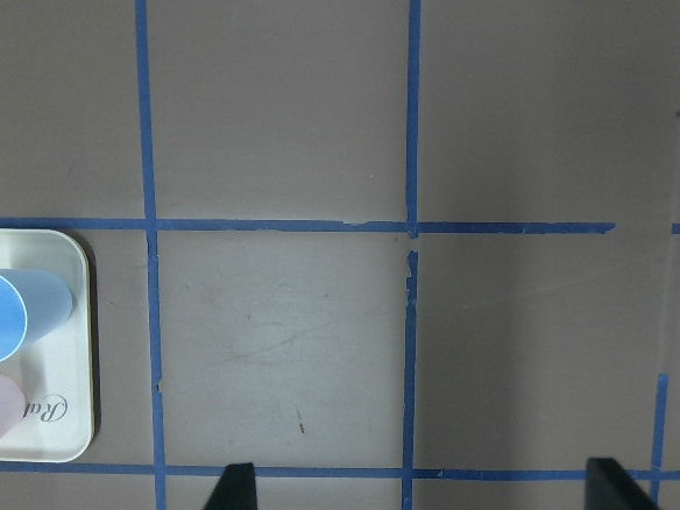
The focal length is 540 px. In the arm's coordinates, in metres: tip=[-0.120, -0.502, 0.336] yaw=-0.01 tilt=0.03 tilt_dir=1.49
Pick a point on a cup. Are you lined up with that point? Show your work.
Cup: at (35, 296)
Where the gripper would land: (391, 307)
Gap right in the image ≈ -0.292 m
Gap up in the image ≈ 0.026 m
Image right, in the arm's axes = (cos(yaw), sin(yaw)) = (cos(-0.01), sin(-0.01)) = (1.000, -0.010)
Image up, in the arm's axes = (-sin(yaw), cos(yaw)) = (0.010, 1.000)
Move = gap right × image right + gap up × image up = -0.292 × (1.000, -0.010) + 0.026 × (0.010, 1.000) = (-0.292, 0.029) m
New position = tip + move = (-0.120, -0.502) + (-0.292, 0.029) = (-0.412, -0.473) m
Length of the move = √((-0.292)² + 0.029²) = 0.293 m
Lined up (within 0.02 m)? 0.293 ≥ 0.02, so no
